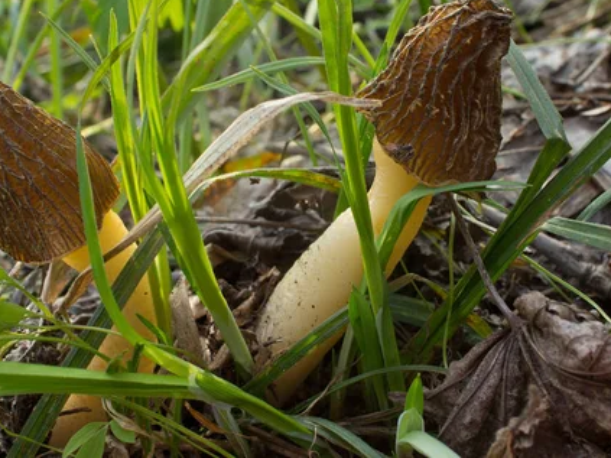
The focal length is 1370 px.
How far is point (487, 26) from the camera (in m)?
0.261
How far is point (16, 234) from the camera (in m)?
0.275
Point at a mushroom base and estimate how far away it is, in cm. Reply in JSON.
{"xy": [331, 273], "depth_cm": 28.3}
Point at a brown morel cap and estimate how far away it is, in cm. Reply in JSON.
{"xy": [16, 168], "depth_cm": 27.2}
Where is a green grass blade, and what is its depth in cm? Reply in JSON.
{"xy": [179, 195], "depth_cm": 25.3}
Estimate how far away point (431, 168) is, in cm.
26.8
